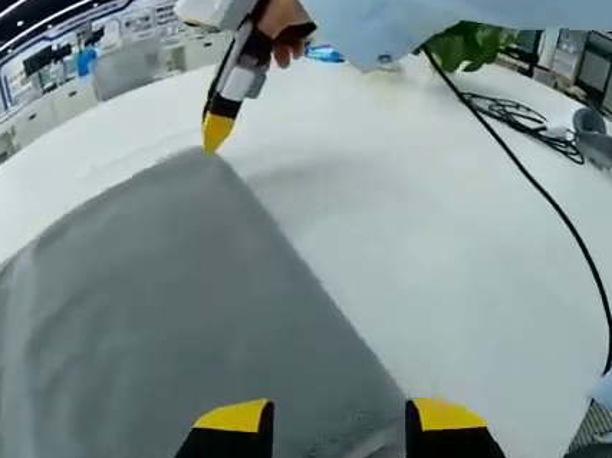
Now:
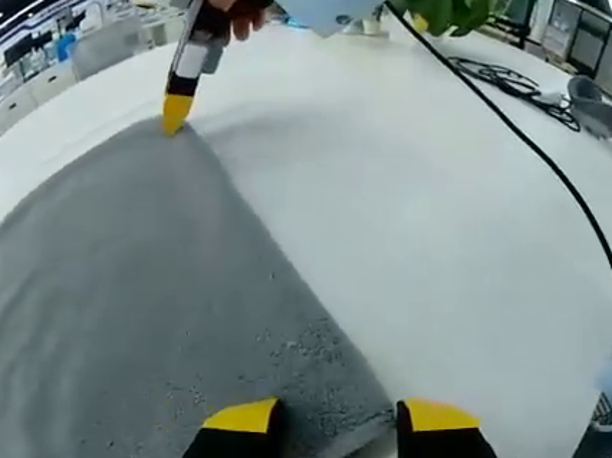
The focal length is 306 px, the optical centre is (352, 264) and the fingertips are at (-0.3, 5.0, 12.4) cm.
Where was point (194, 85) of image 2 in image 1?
[237, 109]
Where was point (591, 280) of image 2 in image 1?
[581, 307]
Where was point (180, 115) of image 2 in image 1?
[220, 137]
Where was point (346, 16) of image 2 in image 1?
[388, 56]
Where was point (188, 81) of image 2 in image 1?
[233, 103]
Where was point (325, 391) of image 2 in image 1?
[345, 399]
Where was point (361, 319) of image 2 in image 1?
[383, 337]
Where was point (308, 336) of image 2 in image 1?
[334, 350]
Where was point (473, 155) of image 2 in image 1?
[483, 195]
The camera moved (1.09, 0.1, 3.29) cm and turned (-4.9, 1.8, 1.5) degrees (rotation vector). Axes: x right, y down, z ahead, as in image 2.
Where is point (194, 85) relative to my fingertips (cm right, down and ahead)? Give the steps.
Match in image 1: (237, 109)
Lens distortion: too large to triangulate
Depth by eye ≈ 20.5 cm
Right of the camera ≈ -13.7 cm
Down from the camera ≈ -15.6 cm
Offset = (right, down, depth) - fingertips = (-13.7, -15.6, 20.5) - (-0.3, 5.0, 12.4) = (-13.4, -20.6, 8.1) cm
Is that point where the fingertips would close? no
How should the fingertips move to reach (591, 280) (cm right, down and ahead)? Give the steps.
Match in image 1: (581, 307)
Lens distortion: too large to triangulate
Depth by eye ≈ 18.7 cm
Right of the camera ≈ 18.9 cm
Down from the camera ≈ 1.3 cm
Offset = (right, down, depth) - fingertips = (18.9, 1.3, 18.7) - (-0.3, 5.0, 12.4) = (19.2, -3.7, 6.3) cm
Is that point where the fingertips would close? no
